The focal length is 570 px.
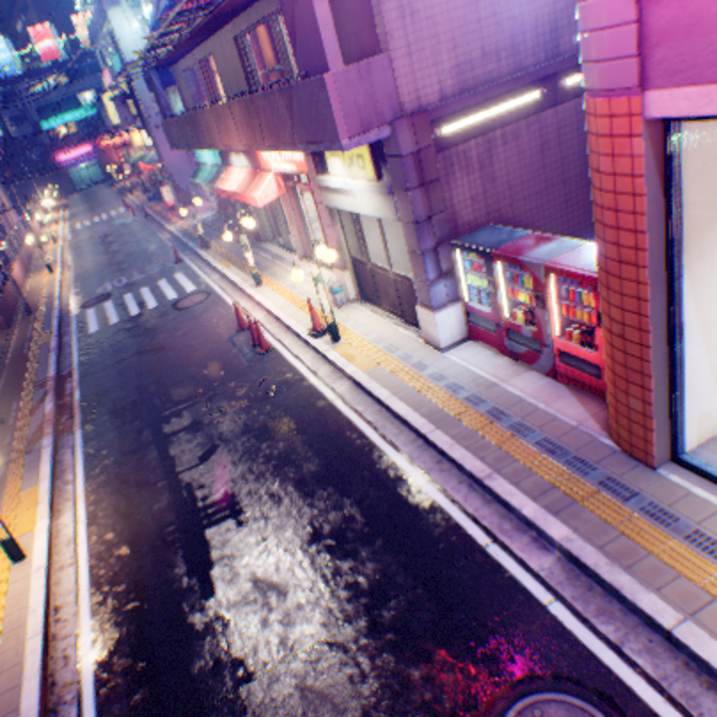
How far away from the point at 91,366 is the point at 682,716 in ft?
50.4

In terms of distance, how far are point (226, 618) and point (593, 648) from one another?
13.8 ft

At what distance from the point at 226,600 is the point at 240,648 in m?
0.80

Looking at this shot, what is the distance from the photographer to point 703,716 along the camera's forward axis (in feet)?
17.7

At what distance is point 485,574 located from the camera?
23.2ft

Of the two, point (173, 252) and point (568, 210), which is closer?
point (568, 210)

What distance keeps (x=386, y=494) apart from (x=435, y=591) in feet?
6.10

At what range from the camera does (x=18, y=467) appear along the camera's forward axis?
1139cm

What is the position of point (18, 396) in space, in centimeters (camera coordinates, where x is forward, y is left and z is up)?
(1486, 957, -108)

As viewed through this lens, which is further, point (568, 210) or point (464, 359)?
point (568, 210)

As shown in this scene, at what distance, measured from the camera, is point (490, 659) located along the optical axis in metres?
6.16

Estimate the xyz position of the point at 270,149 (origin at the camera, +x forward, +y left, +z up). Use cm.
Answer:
(1251, 203, 470)

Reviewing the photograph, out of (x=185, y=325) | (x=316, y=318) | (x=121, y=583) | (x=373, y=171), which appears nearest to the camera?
(x=121, y=583)

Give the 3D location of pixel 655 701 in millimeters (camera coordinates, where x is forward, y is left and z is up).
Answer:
(5557, -2601, -3063)

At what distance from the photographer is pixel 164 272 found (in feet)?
76.7

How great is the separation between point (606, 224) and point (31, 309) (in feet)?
74.4

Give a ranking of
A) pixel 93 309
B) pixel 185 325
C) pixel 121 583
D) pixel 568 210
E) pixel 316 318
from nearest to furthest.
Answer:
pixel 121 583, pixel 568 210, pixel 316 318, pixel 185 325, pixel 93 309

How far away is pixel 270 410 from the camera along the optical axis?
37.5ft

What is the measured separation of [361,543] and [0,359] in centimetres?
1601

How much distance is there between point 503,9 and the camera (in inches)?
385

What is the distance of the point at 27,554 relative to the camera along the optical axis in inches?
346

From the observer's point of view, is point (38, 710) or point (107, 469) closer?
point (38, 710)

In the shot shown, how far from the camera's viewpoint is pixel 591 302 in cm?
845
